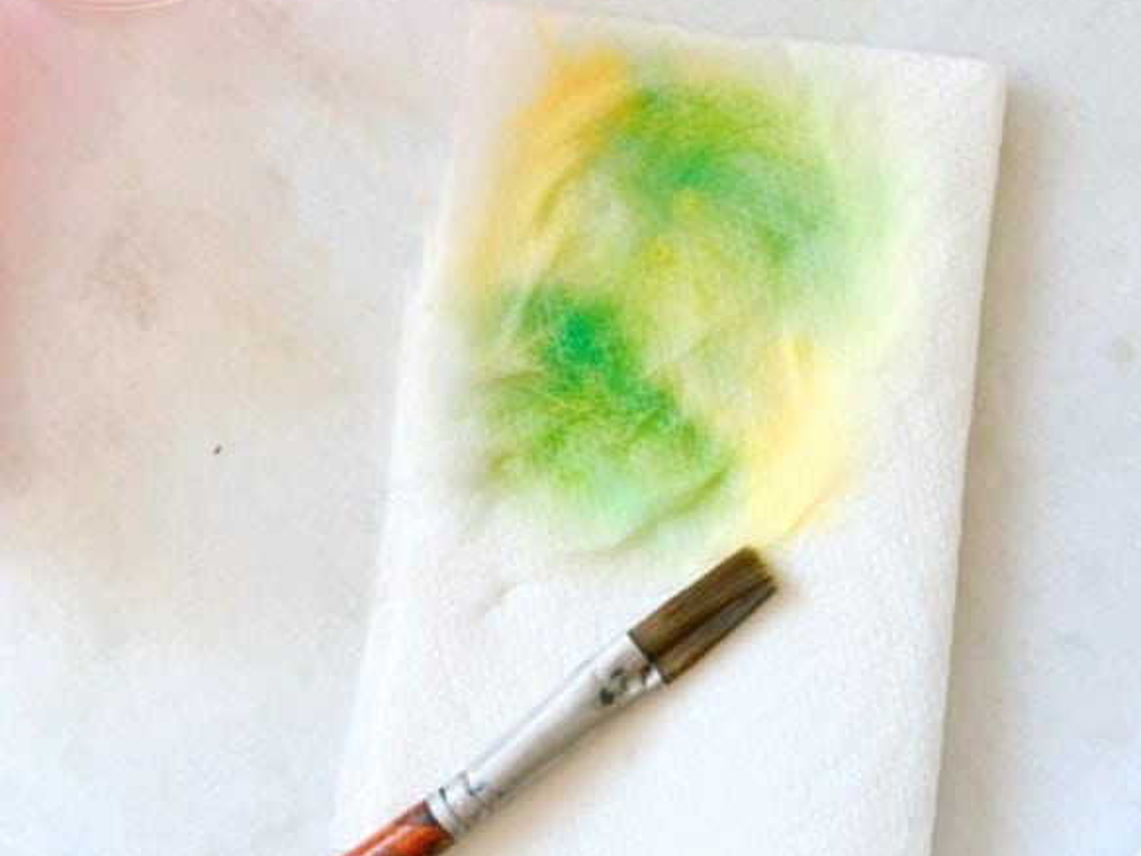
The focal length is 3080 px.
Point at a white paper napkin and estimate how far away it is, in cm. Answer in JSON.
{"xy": [805, 674], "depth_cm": 58.1}
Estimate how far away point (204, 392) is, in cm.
59.7
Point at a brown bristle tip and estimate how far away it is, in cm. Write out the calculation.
Pixel: (703, 614)
Endpoints: (650, 657), (764, 563)
Size in pixels = √((764 − 650)² + (657 − 563)²) = 148 px
Physical size ≈ 2.8 cm
Depth = focal length × physical size / size in pixels = 3080 × 2.8 / 148 = 58.3 cm
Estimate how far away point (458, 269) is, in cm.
59.3
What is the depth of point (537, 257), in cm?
59.3
